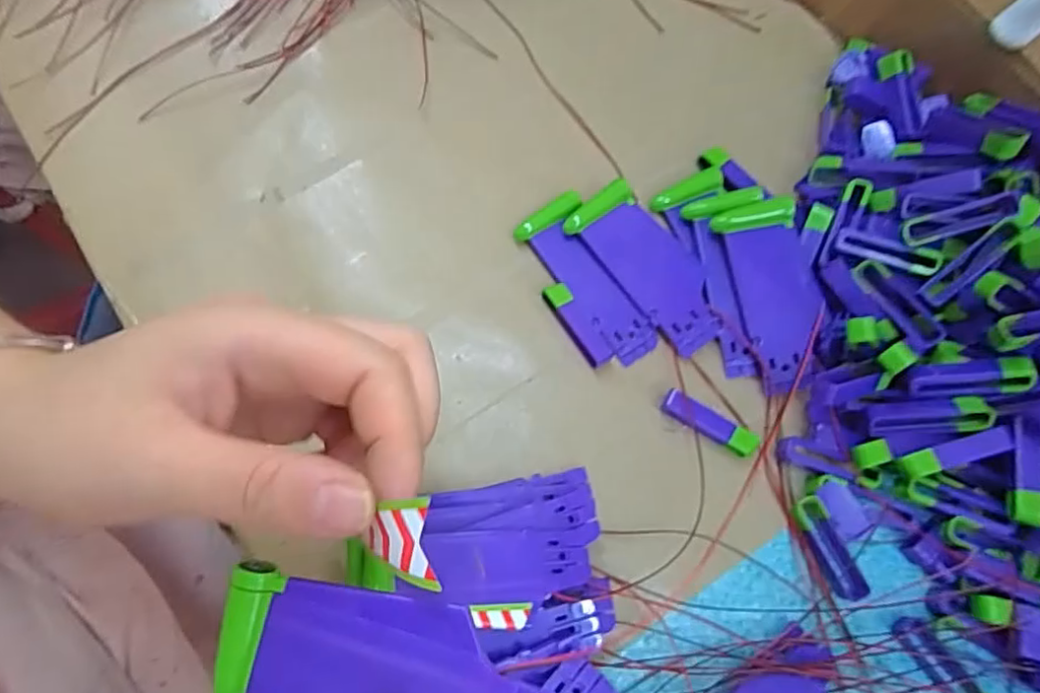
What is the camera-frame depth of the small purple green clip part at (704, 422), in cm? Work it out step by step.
Edges: (663, 397), (757, 450)
Real size across the line of sight: about 5.0 cm
Size in the image = sqrt((757 - 663)^2 + (450 - 397)^2) = 108 px
Focal length: about 630 px
Distance from the camera = focal length * real size / size in the image = 630 * 5.0 / 108 = 29.2 cm
